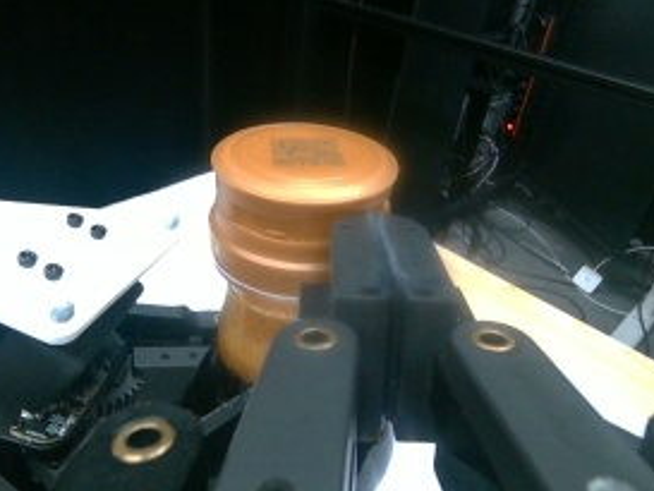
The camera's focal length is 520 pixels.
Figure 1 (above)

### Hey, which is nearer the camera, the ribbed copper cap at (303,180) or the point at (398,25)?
ribbed copper cap at (303,180)

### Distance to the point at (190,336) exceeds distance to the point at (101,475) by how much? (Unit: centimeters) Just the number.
14.7

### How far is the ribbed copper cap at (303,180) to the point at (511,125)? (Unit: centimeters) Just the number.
197.3

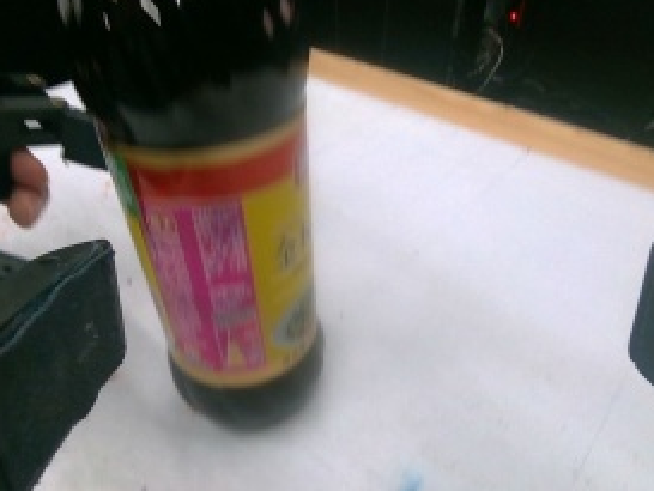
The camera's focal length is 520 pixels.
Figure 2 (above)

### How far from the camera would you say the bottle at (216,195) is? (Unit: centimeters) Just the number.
14.2

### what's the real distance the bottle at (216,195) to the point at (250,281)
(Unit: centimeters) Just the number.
3.3

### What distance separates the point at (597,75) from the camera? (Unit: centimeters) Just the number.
162.0

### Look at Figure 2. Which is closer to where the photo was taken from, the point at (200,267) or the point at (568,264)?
point at (200,267)

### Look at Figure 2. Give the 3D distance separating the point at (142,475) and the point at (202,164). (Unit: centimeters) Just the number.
13.5

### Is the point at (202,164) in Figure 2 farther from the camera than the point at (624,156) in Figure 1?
no

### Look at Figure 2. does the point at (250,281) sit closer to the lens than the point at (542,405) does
yes

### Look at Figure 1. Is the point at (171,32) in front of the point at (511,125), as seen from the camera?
yes

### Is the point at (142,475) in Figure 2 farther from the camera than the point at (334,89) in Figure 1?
no

